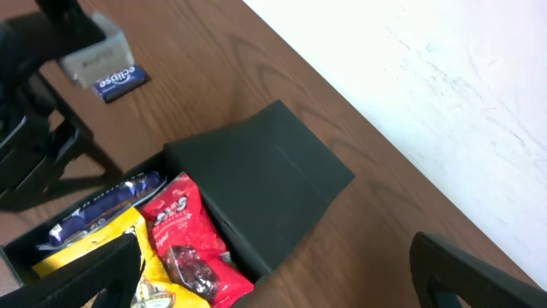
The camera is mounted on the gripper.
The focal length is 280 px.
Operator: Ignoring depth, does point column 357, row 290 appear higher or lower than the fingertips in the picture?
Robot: In the picture, point column 357, row 290 appears lower than the fingertips.
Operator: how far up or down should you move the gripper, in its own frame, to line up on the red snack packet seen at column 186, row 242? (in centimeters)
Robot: The gripper should go 15.1 cm down.
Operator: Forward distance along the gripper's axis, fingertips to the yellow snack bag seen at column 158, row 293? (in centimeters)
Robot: 12.1 cm or so.
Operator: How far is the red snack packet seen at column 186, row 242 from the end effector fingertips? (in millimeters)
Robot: 247 mm away.
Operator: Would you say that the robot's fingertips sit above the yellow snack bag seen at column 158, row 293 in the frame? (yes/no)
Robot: Yes.
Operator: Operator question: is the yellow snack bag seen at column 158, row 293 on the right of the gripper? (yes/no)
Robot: No
